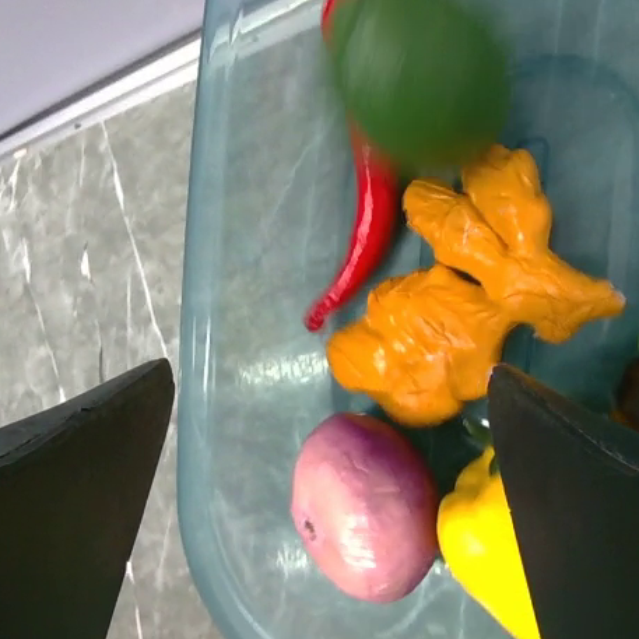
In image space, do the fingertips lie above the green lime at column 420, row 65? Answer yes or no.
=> no
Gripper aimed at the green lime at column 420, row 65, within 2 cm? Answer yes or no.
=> no
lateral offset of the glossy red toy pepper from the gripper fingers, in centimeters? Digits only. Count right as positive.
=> 1.8
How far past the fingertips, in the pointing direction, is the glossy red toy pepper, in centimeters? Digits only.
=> 12.2
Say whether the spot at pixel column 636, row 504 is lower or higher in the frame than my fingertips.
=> lower
